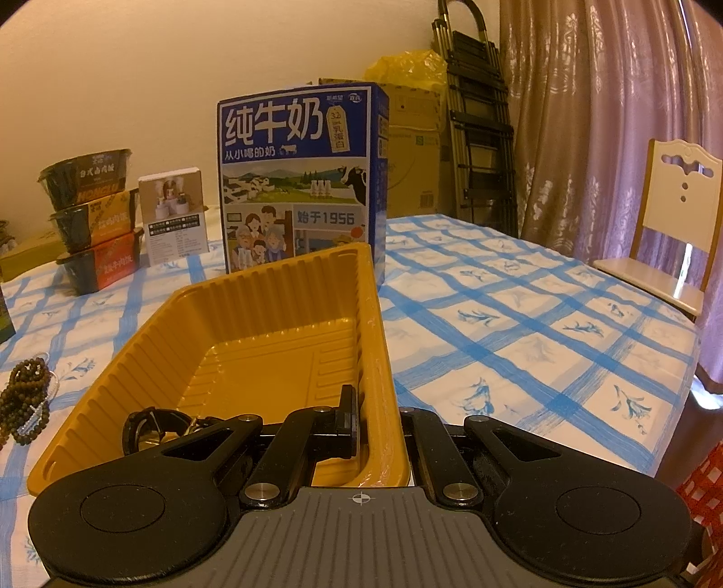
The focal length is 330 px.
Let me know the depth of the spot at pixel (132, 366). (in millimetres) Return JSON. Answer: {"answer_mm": 201}
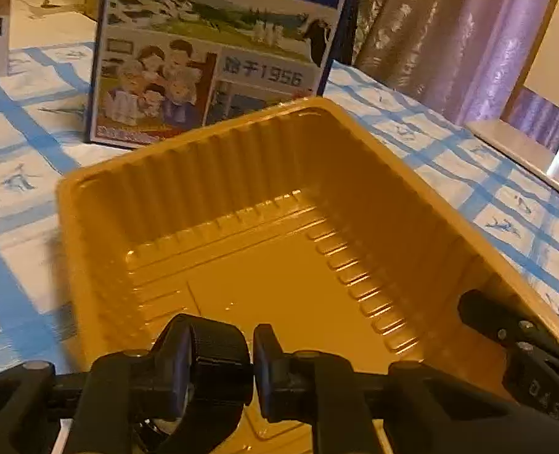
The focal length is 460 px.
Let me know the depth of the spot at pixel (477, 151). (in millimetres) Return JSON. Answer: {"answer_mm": 767}
